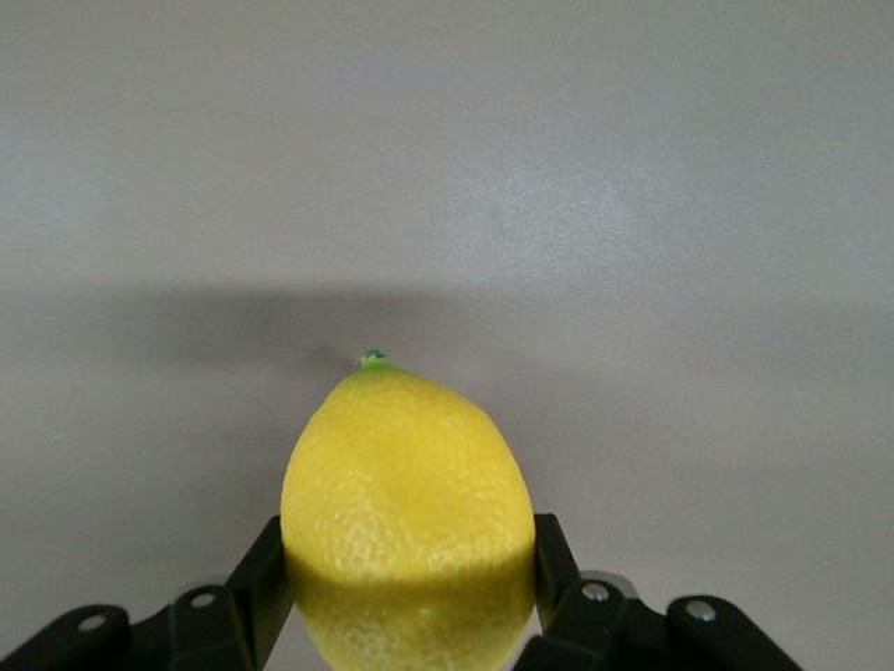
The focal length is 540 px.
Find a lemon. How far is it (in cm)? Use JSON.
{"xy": [408, 516], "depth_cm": 11.9}
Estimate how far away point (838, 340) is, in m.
0.215
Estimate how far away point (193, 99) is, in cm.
20.0
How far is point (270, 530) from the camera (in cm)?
14.3
